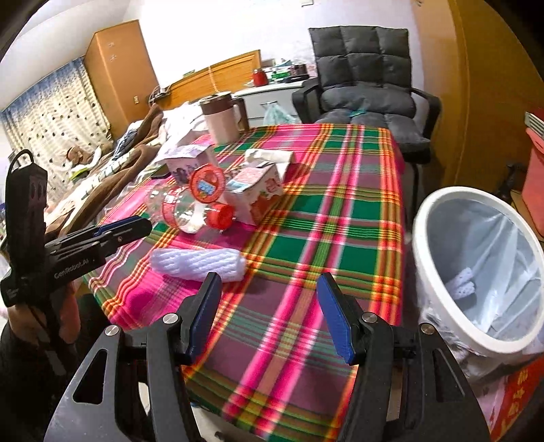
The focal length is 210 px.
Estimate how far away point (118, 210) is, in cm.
40.6
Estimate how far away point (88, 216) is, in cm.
57.7
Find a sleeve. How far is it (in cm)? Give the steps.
Pixel: (199, 262)
Edge pixels: (197, 249), (197, 281)
Apparent span = 281 - 249 = 32 px
Actual span ≈ 3.2 cm
Depth = focal length * actual span / apparent span = 210 * 3.2 / 32 = 21.0 cm
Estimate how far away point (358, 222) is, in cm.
22.2
